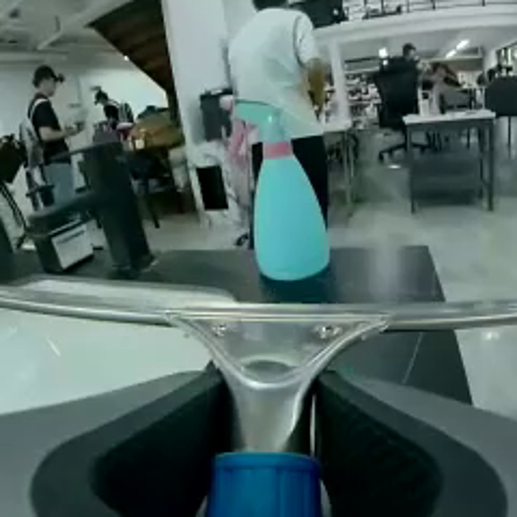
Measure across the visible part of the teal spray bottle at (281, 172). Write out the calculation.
Actual size ≈ 18.4 cm
Opposite edges: (272, 106), (296, 279)
Size in the image = sqrt((296 - 272)^2 + (279 - 106)^2) = 175 px
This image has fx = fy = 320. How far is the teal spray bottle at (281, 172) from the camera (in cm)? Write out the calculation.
Distance from the camera = focal length * actual size / size in the image = 320 * 18.4 / 175 = 33.6 cm
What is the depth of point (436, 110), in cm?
252.9
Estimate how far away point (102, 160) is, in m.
0.39
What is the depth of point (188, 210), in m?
3.86
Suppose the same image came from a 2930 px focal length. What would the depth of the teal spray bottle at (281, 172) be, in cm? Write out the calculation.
Distance from the camera = focal length * actual size / size in the image = 2930 * 18.4 / 175 = 308.1 cm
